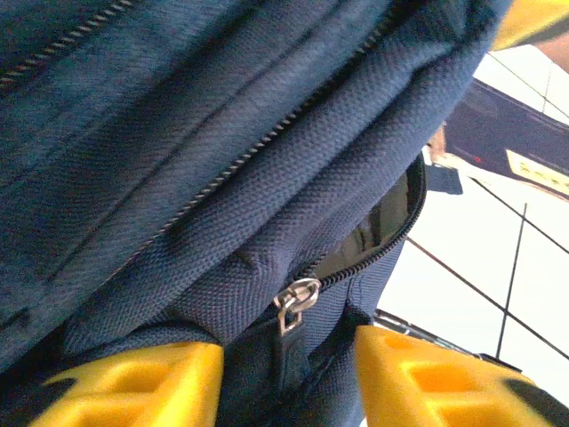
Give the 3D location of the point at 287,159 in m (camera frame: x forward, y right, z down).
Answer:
(0.064, 0.001, -0.010)

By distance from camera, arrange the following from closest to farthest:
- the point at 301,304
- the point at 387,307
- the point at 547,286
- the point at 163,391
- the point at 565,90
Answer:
1. the point at 163,391
2. the point at 301,304
3. the point at 387,307
4. the point at 547,286
5. the point at 565,90

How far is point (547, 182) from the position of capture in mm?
340

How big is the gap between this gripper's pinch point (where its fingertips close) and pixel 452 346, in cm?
18.9

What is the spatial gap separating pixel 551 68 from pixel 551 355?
0.386 meters

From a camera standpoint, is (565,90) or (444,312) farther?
(565,90)

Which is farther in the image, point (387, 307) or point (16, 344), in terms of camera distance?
point (387, 307)

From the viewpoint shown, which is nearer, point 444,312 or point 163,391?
point 163,391

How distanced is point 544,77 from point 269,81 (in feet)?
1.724

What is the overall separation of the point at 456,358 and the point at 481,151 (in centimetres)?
30.5

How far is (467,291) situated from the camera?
0.262 meters

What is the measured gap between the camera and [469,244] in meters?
0.282

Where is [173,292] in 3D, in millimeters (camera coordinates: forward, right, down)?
(68, -21, 15)

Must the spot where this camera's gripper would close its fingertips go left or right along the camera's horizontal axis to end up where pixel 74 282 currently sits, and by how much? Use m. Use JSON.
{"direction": "left", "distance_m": 0.039}

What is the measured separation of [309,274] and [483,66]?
424 mm

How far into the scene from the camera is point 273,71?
6.2 cm

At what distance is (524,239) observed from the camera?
0.307m

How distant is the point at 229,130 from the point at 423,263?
9.16 inches

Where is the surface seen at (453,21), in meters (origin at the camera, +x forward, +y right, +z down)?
(0.067, 0.033, -0.038)

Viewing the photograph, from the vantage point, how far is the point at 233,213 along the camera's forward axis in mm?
63

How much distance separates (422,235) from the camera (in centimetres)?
26.9

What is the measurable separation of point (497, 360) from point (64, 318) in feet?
0.905

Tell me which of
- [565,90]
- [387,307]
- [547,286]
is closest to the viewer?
[387,307]

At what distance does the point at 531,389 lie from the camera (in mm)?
62

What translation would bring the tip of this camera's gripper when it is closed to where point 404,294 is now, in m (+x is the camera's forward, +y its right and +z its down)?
(0.148, 0.082, 0.020)

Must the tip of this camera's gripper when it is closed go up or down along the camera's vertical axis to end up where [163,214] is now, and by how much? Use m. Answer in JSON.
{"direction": "up", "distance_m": 0.034}

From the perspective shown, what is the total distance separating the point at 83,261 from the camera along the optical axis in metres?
0.063
